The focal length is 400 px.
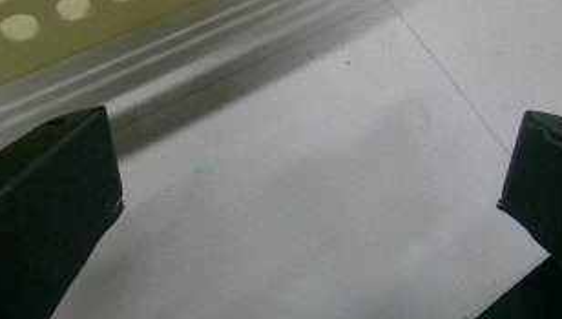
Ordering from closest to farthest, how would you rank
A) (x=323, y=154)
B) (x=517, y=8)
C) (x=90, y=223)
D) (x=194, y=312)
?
(x=90, y=223) → (x=194, y=312) → (x=323, y=154) → (x=517, y=8)

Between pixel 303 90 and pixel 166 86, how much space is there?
0.047 metres

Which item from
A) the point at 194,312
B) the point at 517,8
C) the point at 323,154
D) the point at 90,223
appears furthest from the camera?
the point at 517,8

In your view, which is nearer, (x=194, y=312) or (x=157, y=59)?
(x=194, y=312)

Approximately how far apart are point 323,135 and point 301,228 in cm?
3.3

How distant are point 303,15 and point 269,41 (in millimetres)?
18

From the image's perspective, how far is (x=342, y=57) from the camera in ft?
0.479

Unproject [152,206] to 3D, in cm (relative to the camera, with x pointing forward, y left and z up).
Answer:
(12.0, 3.9, -1.4)

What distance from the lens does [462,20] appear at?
0.521 ft

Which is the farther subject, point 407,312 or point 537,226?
point 407,312

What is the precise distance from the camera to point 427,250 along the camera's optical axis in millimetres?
126

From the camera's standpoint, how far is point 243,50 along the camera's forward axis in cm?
14.1

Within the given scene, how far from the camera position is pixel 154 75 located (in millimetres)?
134

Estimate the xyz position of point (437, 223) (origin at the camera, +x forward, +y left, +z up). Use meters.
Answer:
(0.129, -0.051, -0.021)

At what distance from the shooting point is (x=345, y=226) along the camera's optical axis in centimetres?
12.5

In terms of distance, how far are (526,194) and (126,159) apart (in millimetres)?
108

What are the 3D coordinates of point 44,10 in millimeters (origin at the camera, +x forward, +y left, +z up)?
(107, 64, 41)

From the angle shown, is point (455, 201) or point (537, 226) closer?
point (537, 226)

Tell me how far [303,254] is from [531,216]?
0.206ft

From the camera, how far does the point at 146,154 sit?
0.125 m

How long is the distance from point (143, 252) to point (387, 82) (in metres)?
0.101

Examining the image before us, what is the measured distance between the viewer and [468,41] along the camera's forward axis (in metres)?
0.156

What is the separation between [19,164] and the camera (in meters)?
0.062
